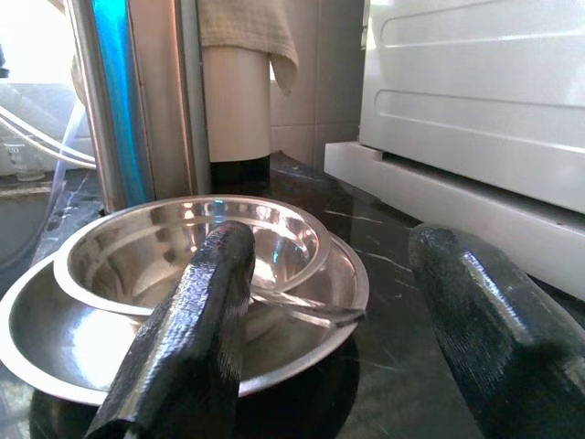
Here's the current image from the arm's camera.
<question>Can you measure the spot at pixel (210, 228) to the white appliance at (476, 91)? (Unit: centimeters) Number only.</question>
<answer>29.1</answer>
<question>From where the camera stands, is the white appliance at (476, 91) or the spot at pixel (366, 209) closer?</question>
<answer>white appliance at (476, 91)</answer>
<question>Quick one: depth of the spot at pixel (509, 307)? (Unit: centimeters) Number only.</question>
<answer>6.2</answer>
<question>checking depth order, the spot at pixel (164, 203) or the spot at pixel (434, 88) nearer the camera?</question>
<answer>spot at pixel (164, 203)</answer>
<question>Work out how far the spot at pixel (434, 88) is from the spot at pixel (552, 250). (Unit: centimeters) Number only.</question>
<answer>20.5</answer>
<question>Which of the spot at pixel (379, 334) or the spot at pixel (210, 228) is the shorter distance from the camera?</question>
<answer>spot at pixel (379, 334)</answer>
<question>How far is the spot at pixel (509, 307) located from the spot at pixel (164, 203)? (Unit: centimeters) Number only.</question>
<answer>22.6</answer>
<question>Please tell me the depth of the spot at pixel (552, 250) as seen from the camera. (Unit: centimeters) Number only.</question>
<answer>30.6</answer>
